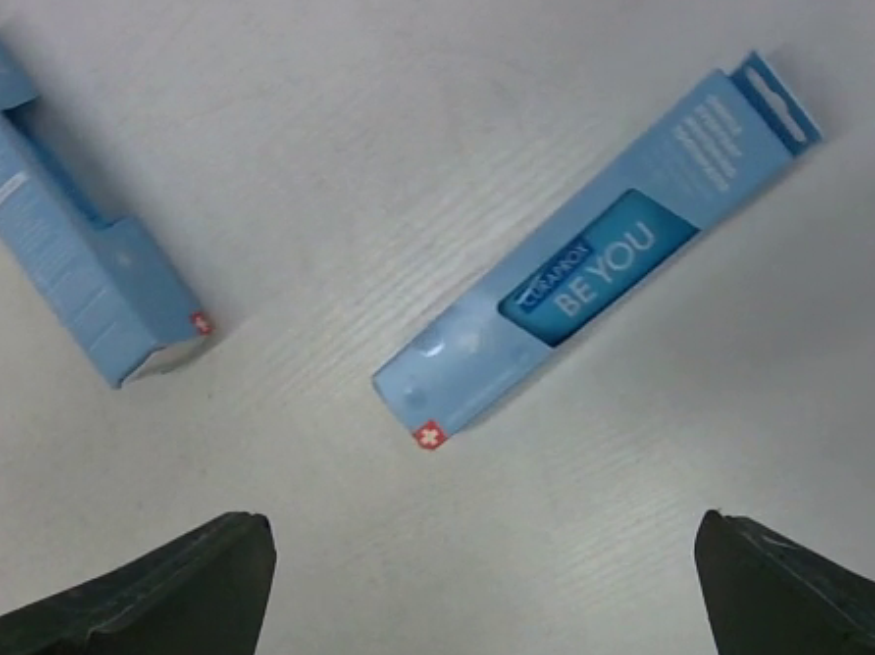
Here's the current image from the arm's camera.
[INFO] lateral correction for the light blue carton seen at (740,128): Right
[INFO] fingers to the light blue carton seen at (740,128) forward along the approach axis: 13.8 centimetres
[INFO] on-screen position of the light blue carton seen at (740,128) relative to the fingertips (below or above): Above
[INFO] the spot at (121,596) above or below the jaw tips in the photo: Below
